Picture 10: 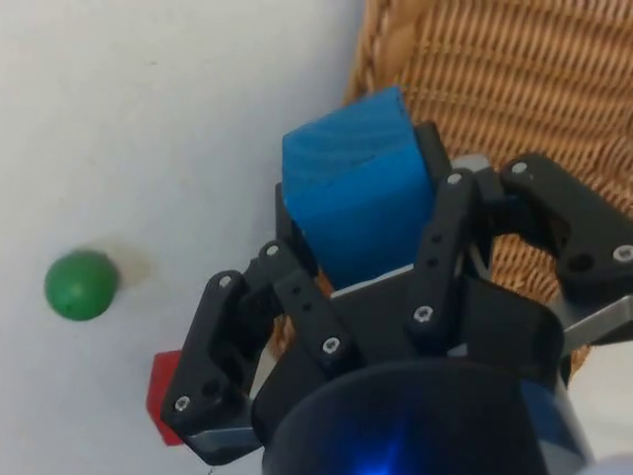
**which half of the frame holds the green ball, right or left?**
Left.

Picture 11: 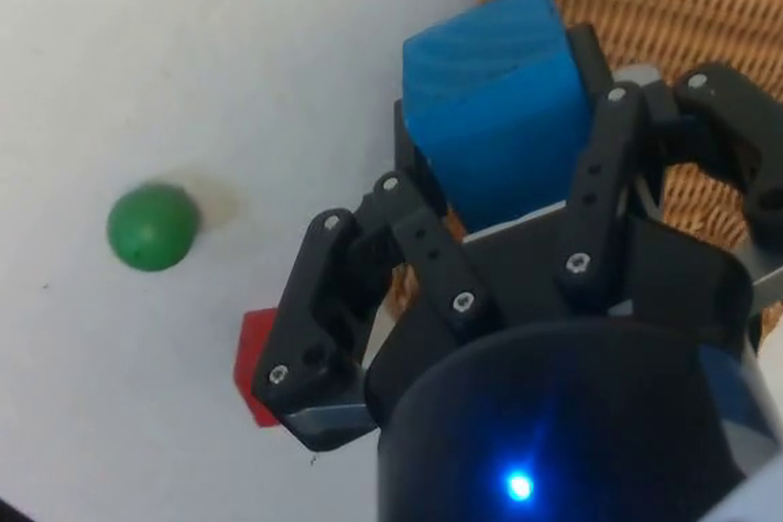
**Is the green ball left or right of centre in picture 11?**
Left.

